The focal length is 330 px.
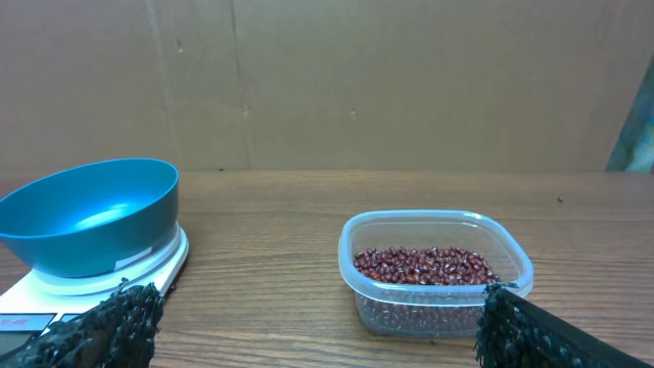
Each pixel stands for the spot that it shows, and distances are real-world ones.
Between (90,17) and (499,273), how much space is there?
2.261ft

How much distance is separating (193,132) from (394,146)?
372 millimetres

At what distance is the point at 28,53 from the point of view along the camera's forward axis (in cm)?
56.8

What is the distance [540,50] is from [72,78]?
0.792m

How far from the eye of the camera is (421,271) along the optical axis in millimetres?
306

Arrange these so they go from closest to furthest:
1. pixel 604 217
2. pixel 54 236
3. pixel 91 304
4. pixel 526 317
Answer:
pixel 526 317
pixel 54 236
pixel 91 304
pixel 604 217

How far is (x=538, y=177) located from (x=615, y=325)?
0.335m

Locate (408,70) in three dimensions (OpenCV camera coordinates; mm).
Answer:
(139, -186, 547)

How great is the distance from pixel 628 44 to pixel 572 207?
270 mm

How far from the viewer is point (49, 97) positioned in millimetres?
600

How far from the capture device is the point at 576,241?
416mm

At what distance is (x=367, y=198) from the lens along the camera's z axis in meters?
0.528

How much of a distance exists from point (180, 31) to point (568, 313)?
641 millimetres

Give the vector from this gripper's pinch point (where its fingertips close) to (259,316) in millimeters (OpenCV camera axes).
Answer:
(-63, 95, 226)

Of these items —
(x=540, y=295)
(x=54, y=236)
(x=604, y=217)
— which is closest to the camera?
(x=54, y=236)

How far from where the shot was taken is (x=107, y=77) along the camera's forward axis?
1.898ft

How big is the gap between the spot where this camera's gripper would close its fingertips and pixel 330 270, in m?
0.293

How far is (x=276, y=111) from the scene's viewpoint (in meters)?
0.590

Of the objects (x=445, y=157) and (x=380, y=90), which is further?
(x=445, y=157)

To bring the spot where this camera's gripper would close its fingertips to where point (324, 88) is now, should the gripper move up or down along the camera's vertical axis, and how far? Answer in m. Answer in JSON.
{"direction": "up", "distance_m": 0.195}

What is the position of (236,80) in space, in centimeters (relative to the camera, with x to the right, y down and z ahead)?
(-15.0, -17.5, 57.0)

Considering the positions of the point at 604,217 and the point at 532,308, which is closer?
the point at 532,308

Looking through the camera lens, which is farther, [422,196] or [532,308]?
[422,196]

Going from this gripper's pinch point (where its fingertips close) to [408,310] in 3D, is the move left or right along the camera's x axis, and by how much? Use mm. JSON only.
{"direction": "right", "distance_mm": 66}

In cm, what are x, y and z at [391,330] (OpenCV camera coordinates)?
(5.9, 12.8, 28.6)

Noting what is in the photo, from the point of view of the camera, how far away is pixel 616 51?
20.32 inches

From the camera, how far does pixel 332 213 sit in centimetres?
49.1
